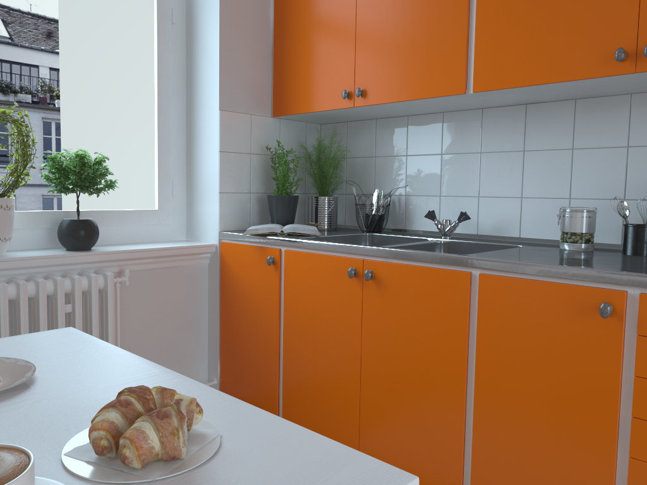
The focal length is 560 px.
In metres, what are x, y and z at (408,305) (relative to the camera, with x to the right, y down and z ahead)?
(0.34, 0.23, 1.86)

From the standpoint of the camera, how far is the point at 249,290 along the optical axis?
2.44m

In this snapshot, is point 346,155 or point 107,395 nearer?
point 107,395

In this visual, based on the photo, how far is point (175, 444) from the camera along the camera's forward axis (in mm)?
564

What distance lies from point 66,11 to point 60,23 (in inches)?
2.3

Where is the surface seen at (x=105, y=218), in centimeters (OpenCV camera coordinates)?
(-88, -8, 244)

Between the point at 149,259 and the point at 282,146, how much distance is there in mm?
782

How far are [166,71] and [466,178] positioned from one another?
4.75ft

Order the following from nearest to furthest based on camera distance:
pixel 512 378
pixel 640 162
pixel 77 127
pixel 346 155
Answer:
pixel 512 378 → pixel 640 162 → pixel 77 127 → pixel 346 155

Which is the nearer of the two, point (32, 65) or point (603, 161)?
point (603, 161)

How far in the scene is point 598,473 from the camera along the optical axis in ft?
4.80

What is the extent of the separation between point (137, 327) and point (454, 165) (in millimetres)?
1546

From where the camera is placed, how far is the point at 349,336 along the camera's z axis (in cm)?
205

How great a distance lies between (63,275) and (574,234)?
1.86 metres

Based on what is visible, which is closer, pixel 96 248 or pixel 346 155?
pixel 96 248

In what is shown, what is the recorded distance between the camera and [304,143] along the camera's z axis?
293 cm

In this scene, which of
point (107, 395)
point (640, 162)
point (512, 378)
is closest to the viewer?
point (107, 395)

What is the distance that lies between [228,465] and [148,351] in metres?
1.99

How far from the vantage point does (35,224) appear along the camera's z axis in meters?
2.23

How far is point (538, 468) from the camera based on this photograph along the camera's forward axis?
1574mm

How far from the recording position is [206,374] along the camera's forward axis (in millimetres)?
2686

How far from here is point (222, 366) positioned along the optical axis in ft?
8.53

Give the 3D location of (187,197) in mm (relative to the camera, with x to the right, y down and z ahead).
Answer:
(-581, -187, 2740)
